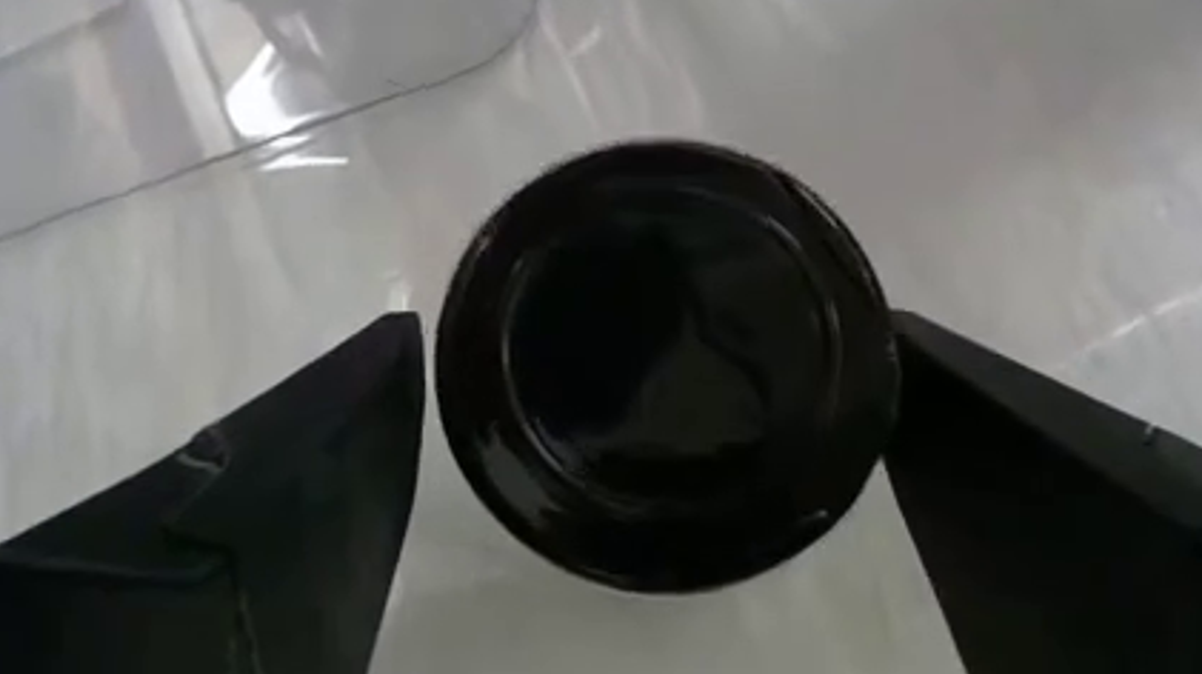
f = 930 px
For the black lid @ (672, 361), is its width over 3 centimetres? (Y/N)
Y.
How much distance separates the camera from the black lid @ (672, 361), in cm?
8.8 centimetres.
